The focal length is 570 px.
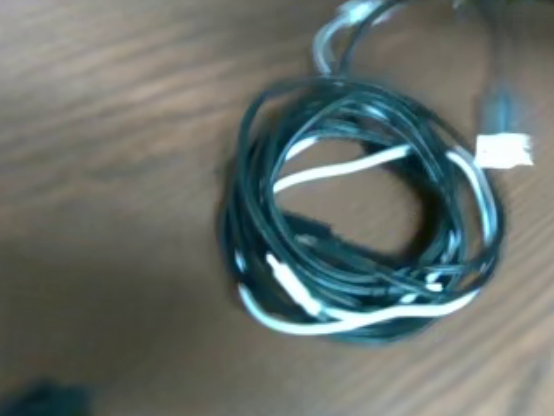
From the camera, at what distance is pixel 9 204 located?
0.257 metres

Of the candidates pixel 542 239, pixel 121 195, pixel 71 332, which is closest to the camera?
pixel 71 332

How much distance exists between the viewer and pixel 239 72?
11.99 inches

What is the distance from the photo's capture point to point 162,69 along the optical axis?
29.9cm

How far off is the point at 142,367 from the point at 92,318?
29mm

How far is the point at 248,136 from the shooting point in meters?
0.285

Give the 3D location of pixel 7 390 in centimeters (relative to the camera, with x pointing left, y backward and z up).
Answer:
(10.2, -22.5, -6.9)

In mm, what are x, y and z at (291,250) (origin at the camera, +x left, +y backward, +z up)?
(-7, -252, -19)

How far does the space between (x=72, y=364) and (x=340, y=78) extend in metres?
0.192

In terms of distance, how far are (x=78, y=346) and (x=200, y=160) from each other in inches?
3.91

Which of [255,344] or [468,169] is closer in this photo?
[255,344]

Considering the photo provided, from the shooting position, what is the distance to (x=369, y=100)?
291 millimetres

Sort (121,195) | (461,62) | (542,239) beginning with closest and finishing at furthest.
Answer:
(121,195)
(542,239)
(461,62)

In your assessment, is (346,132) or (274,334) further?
(346,132)

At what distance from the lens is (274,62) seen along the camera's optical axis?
31.1cm

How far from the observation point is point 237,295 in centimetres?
25.3

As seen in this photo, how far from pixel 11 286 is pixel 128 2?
162 mm

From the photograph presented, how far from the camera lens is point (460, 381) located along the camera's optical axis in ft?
0.815

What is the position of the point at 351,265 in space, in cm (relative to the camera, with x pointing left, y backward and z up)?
(-3.5, -25.9, -2.6)

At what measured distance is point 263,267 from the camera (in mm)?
253

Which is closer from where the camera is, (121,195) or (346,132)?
(121,195)

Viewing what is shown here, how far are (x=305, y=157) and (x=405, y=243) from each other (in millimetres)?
66

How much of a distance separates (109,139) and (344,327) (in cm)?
14.0
